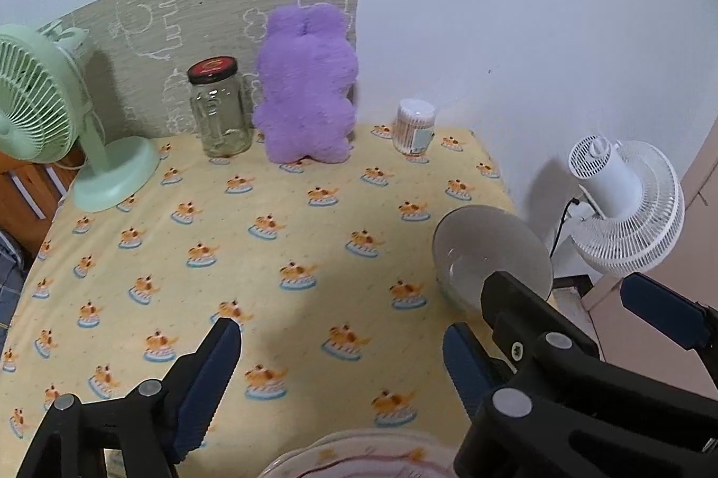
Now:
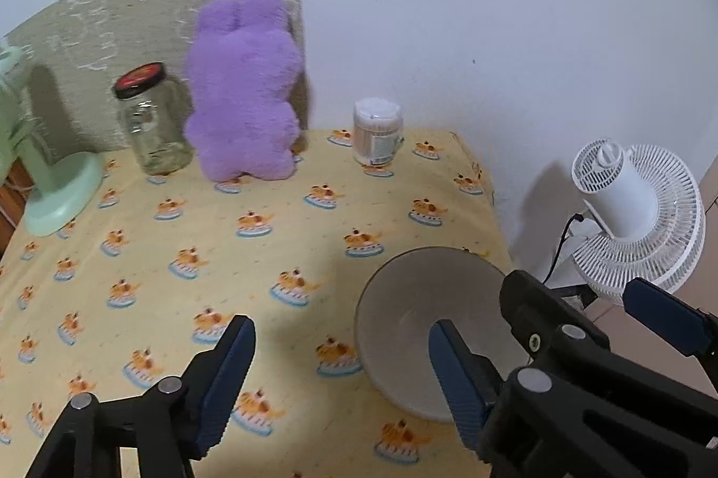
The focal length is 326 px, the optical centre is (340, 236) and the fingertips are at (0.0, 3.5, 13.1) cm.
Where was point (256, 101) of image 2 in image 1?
[328, 95]
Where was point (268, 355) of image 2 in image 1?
[350, 296]
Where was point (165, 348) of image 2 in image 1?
[253, 298]
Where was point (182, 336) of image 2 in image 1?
[269, 286]
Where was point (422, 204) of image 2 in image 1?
[455, 183]
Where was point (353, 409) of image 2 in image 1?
[424, 335]
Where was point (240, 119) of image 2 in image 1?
[314, 108]
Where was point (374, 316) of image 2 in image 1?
[431, 262]
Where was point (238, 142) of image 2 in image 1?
[310, 128]
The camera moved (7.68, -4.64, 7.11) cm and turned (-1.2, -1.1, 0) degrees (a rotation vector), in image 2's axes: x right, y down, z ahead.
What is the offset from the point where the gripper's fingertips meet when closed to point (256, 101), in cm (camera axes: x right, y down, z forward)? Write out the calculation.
In image 1: (328, 95)
Lens distortion: too large to triangulate
Estimated depth ≈ 31.0 cm
Right of the camera ≈ -8.7 cm
Down from the camera ≈ -14.1 cm
From the fingertips = (right, down, depth) − fingertips = (-8.7, -14.1, 31.0) − (0.0, 3.5, 13.1) = (-8.7, -17.6, 17.9) cm
Would closing now pinch that exact spot? no
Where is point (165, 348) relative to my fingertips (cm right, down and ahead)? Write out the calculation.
In image 1: (253, 298)
Lens distortion: too large to triangulate
Estimated depth ≈ 25.3 cm
Right of the camera ≈ -15.9 cm
Down from the camera ≈ 10.2 cm
From the fingertips = (right, down, depth) − fingertips = (-15.9, 10.2, 25.3) − (0.0, 3.5, 13.1) = (-15.9, 6.7, 12.2) cm
Would closing now pinch that exact spot? no
